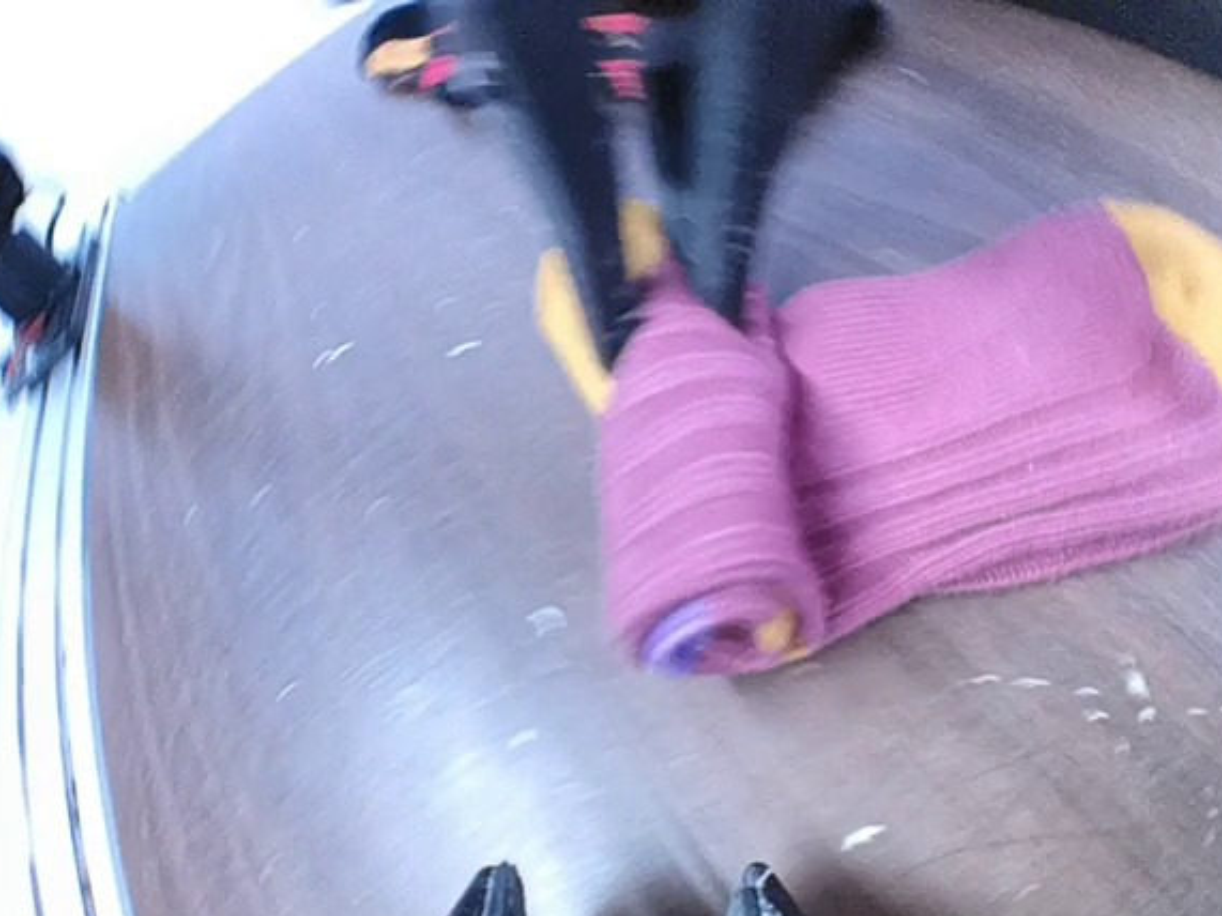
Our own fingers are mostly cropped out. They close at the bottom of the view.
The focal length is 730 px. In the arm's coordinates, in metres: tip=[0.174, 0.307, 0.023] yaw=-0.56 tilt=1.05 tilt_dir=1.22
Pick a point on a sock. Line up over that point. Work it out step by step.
Sock: pixel (1041, 407)
Going straight down, the gripper lands at: (655, 902)
Gap right in the image ≈ 0.077 m
Gap up in the image ≈ 0.069 m
Image right, in the arm's axes = (cos(yaw), sin(yaw)) = (cos(-0.56), sin(-0.56)) = (0.847, -0.531)
Image up, in the arm's axes = (-sin(yaw), cos(yaw)) = (0.531, 0.847)
Move = gap right * image right + gap up * image up = 0.077 * (0.847, -0.531) + 0.069 * (0.531, 0.847) = (0.102, 0.018) m
Target = tip + move = (0.174, 0.307) + (0.102, 0.018) = (0.276, 0.325) m
Distance to move = sqrt(0.102^2 + 0.018^2) = 0.104 m
Lined up before the move (within 0.02 m)? 0.104 >= 0.02, so no
